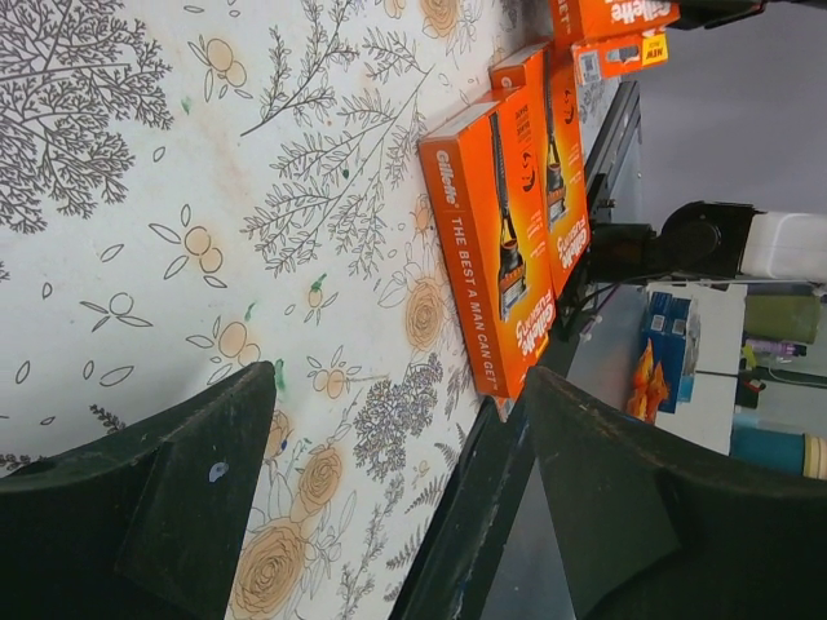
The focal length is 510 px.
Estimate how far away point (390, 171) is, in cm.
24.6
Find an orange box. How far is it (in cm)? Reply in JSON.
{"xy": [478, 158], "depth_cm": 26.8}
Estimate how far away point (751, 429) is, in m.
2.305
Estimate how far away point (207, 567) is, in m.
0.100
